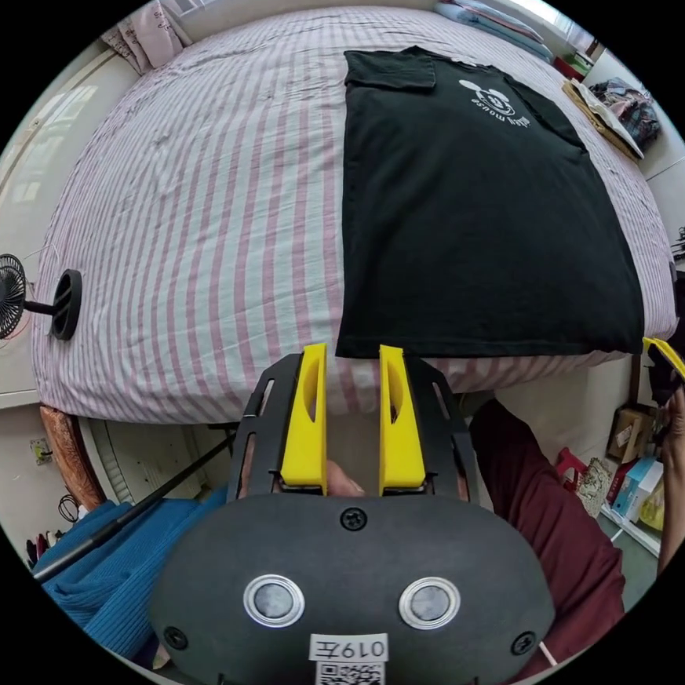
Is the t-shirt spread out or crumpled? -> The t-shirt is spread out flat on the bed.
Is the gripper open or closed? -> It's open.
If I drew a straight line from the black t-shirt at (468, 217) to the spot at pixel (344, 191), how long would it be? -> Roughly 6.5 inches.
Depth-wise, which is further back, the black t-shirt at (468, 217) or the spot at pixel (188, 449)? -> The spot at pixel (188, 449).
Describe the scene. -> A gripper with yellow fingertips faces a bed covered in a pink and white striped sheet. A black t-shirt with a white cartoon mouse print lies on the bed, and a small black fan is at the left. Clothes and assorted items are around the edges of the room.
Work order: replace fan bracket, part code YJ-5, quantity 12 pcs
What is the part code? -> YJ-5
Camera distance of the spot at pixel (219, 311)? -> Roughly 10.0 inches.
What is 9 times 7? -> 63
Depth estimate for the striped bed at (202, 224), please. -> Roughly 10.5 inches.
